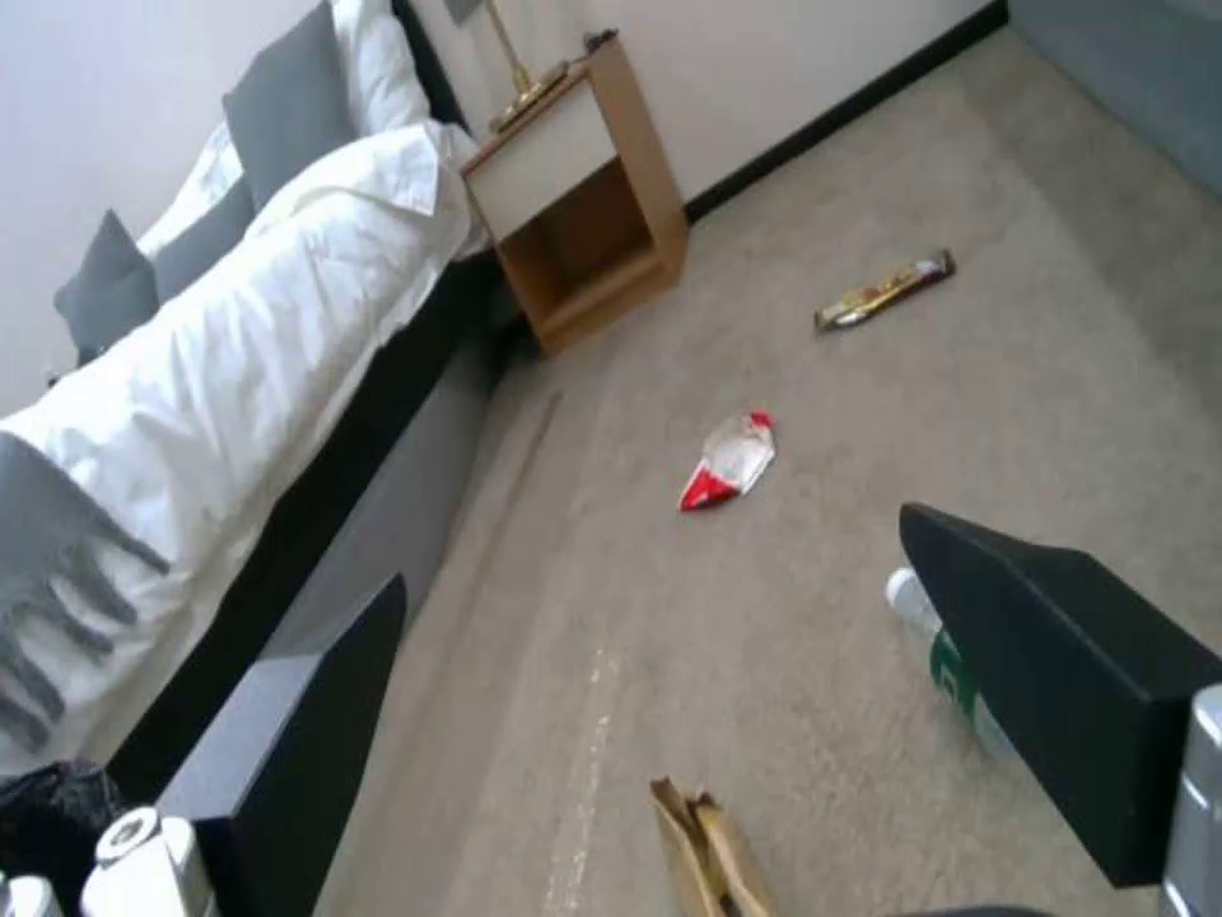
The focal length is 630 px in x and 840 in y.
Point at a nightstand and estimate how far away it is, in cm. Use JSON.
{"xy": [625, 224], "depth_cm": 178.6}
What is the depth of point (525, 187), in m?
1.518
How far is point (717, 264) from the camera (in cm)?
147.1
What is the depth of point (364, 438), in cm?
119.1
